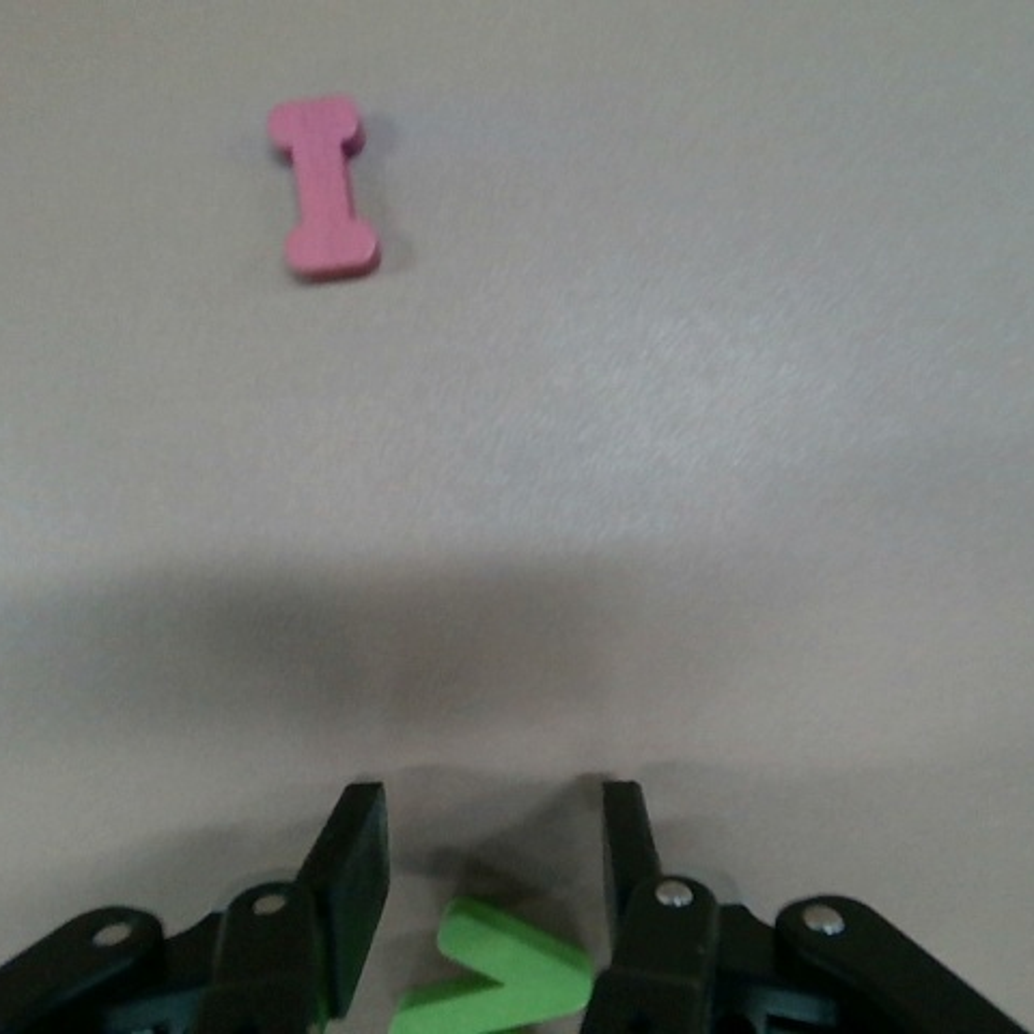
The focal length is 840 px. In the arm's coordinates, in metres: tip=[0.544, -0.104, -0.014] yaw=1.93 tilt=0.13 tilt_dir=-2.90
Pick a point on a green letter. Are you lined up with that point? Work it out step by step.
Green letter: pixel (498, 974)
Where the gripper would land: (493, 823)
Error right in the image ≈ 0.000 m
Error up in the image ≈ -0.025 m
Image right, in the arm's axes = (cos(yaw), sin(yaw)) = (cos(1.93), sin(1.93)) = (-0.352, 0.936)
Image up, in the arm's axes = (-sin(yaw), cos(yaw)) = (-0.936, -0.352)
Move = error right * image right + error up * image up = 0.000 * (-0.352, 0.936) + (-0.025) * (-0.936, -0.352) = (0.023, 0.009) m
Goal = tip + move = (0.544, -0.104) + (0.023, 0.009) = (0.567, -0.095) m
Distance to move = sqrt(0.023^2 + 0.009^2) = 0.025 m
Lined up (within 0.02 m)? 0.025 >= 0.02, so no
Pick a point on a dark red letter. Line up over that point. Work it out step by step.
Dark red letter: pixel (326, 188)
Where the gripper would land: (493, 823)
Error right in the image ≈ -0.029 m
Error up in the image ≈ 0.120 m
Image right, in the arm's axes = (cos(yaw), sin(yaw)) = (cos(1.93), sin(1.93)) = (-0.352, 0.936)
Image up, in the arm's axes = (-sin(yaw), cos(yaw)) = (-0.936, -0.352)
Move = error right * image right + error up * image up = -0.029 * (-0.352, 0.936) + 0.120 * (-0.936, -0.352) = (-0.102, -0.069) m
Goal = tip + move = (0.544, -0.104) + (-0.102, -0.069) = (0.442, -0.173) m
Distance to move = sqrt((-0.102)^2 + (-0.069)^2) = 0.123 m
Lined up to begin with (within 0.02 m)? 0.123 >= 0.02, so no
